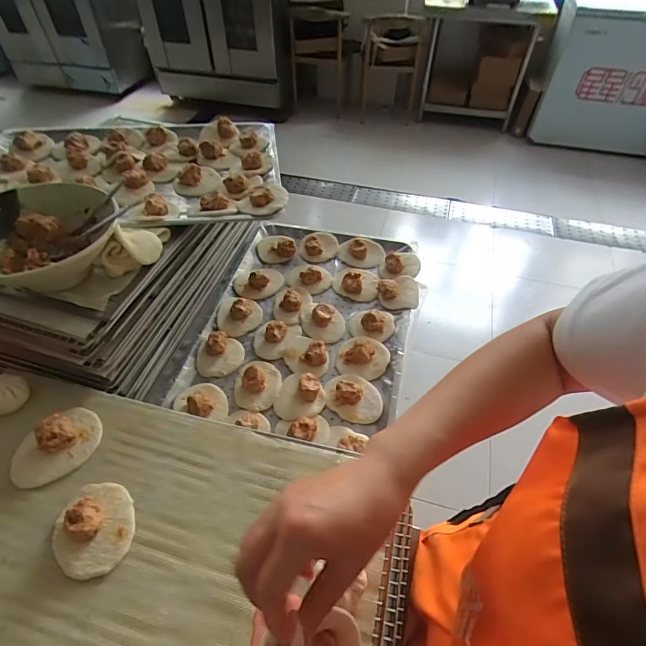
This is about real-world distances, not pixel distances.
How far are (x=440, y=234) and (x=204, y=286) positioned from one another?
63.93 inches

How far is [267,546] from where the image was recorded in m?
0.256

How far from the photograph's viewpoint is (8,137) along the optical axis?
0.769 metres

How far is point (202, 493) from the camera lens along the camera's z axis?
49.4 centimetres

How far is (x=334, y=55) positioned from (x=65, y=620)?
7.921ft

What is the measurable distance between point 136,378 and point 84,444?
0.434 feet

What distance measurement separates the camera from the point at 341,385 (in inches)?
26.74

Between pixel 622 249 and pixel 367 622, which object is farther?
pixel 622 249

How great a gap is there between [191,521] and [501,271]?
6.416 feet

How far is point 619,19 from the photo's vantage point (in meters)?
1.827

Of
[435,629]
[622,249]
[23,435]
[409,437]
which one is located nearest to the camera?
[409,437]

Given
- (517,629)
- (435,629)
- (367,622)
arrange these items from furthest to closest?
(367,622)
(435,629)
(517,629)

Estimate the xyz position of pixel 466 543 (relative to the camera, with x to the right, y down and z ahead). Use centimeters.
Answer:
(14.8, 22.7, 41.8)

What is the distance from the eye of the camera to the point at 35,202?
59.1 cm

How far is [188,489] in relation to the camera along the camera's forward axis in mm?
496

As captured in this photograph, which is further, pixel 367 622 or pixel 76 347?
pixel 76 347

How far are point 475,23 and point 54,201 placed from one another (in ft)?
6.832

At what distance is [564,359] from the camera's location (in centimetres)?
33.6

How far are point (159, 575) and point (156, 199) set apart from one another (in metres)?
0.540

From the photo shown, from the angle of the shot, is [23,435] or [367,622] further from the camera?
[23,435]

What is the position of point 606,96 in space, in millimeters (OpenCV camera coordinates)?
(1503, -1204, 2154)

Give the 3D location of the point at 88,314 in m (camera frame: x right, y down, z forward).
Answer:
(-0.318, -0.011, 0.550)

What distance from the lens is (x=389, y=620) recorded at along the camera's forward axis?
1.569 feet
